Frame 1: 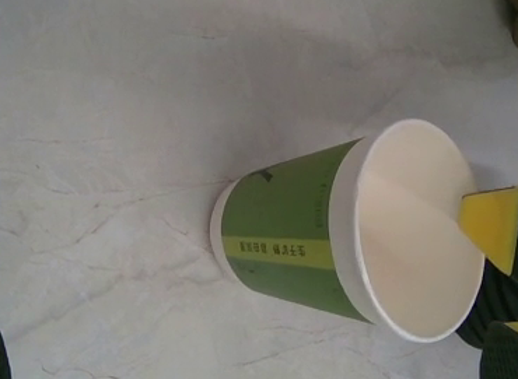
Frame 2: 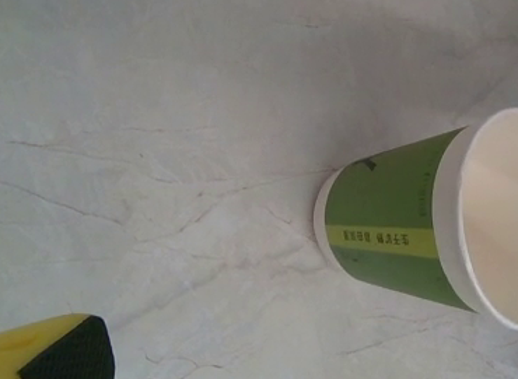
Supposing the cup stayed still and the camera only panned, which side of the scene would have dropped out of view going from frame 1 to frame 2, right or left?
Right.
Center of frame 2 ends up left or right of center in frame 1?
Left.
